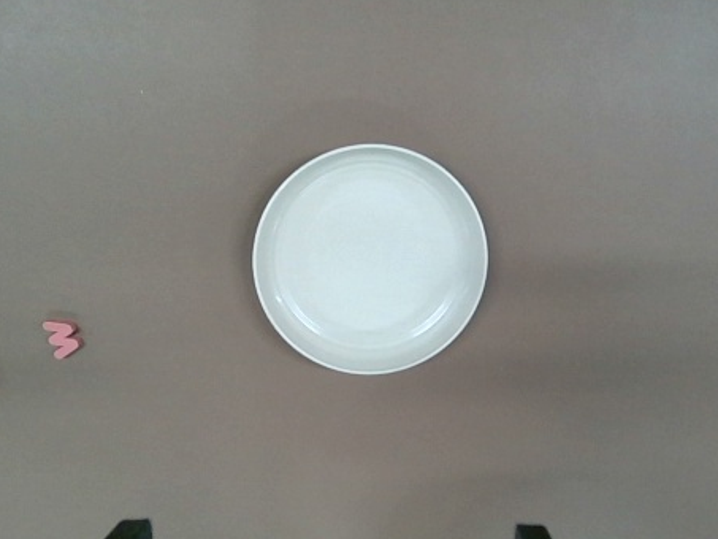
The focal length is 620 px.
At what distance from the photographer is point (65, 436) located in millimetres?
574

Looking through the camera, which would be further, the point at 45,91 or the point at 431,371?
the point at 431,371

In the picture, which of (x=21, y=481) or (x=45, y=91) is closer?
(x=45, y=91)

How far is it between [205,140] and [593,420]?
17.51 inches

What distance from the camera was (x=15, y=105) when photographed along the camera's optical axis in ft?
1.66

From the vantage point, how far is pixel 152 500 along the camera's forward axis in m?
0.59

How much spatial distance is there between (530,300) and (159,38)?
38.1cm

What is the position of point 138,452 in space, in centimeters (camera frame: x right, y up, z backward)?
(-21.1, -17.6, -58.1)

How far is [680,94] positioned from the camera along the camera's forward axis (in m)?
0.52

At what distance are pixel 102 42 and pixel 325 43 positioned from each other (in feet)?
0.57

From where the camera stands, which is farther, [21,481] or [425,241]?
[21,481]

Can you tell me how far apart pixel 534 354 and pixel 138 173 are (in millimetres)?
386

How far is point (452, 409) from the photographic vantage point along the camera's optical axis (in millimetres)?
580

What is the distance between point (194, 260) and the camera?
53.9 cm

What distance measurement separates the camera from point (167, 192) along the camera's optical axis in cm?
52.5

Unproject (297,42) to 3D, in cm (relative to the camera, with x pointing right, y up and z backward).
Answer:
(-4.9, 17.9, -50.1)

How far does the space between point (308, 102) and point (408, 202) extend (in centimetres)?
11.6

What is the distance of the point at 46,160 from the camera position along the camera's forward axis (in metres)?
0.52

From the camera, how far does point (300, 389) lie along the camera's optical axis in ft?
1.87

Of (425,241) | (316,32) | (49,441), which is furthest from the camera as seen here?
(49,441)

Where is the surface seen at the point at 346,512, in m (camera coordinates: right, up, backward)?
(-0.013, -0.246, -0.603)

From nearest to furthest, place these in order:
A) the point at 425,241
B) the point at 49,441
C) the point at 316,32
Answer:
the point at 316,32, the point at 425,241, the point at 49,441
